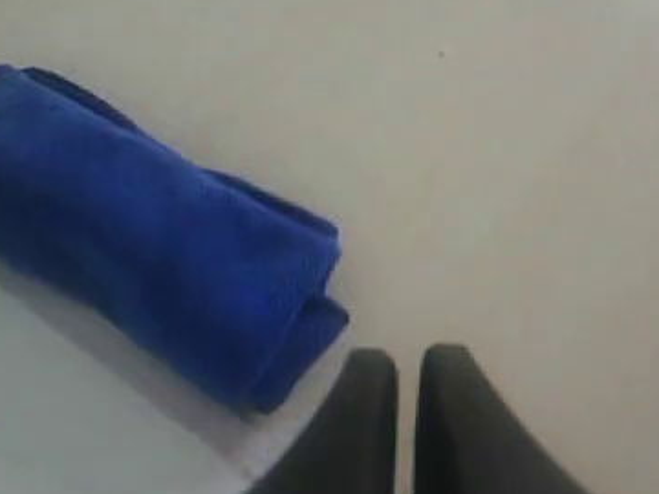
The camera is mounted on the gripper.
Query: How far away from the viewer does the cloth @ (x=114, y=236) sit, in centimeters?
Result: 31.9 cm.
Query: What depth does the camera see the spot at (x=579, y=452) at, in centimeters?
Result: 36.1 cm.
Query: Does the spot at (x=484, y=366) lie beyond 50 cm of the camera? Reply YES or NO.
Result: NO.
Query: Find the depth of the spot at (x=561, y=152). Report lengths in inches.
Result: 15.8 in.
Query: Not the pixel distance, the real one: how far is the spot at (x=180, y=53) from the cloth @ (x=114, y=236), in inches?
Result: 4.1 in.
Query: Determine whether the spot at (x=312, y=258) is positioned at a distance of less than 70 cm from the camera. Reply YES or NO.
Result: YES.
